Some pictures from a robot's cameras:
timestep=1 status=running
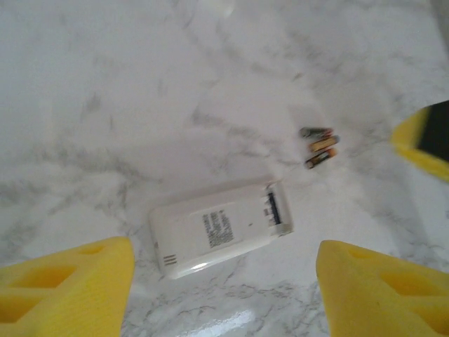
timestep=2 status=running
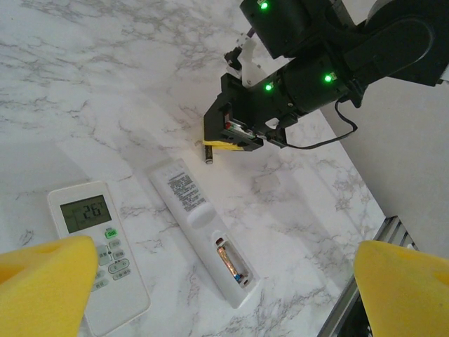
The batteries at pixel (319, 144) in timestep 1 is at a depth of 30 cm.
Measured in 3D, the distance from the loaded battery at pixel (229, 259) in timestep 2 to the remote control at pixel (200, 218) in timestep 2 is 6 cm.
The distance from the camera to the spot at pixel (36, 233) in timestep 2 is 23 cm.
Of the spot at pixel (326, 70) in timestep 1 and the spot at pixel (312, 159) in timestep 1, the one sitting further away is the spot at pixel (326, 70) in timestep 1.
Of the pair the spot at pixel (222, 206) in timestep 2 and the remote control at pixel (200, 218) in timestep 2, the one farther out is the spot at pixel (222, 206) in timestep 2.
